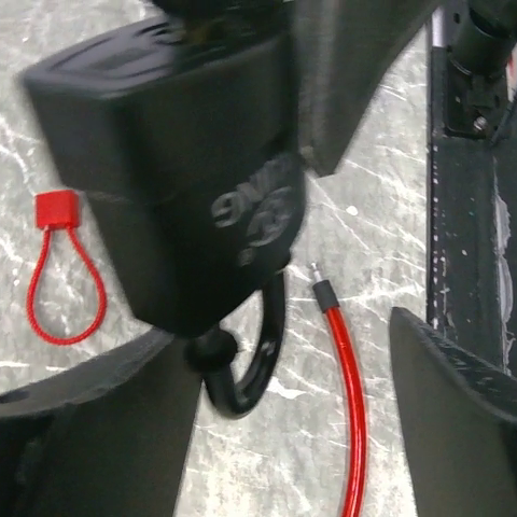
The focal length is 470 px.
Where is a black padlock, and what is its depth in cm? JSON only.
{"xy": [166, 110], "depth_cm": 5.9}
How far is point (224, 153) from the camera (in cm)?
7.2
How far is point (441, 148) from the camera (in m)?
0.477
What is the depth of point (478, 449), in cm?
6.8
